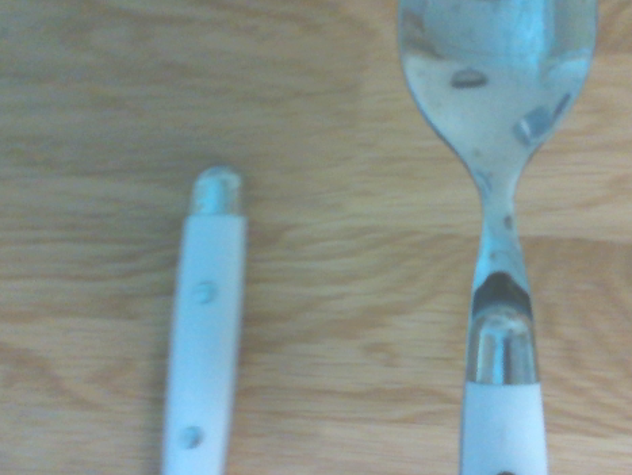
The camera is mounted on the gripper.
Prompt: From where this photo was taken, how far away is the point at <226, 136> in cm?
Response: 21.9

Prompt: how far the point at <341, 164> from the point at <161, 154>
(in cm)
Response: 4.8

Prompt: how far is it the point at <202, 299> to the point at <360, 320>
(in cm)
Response: 4.3

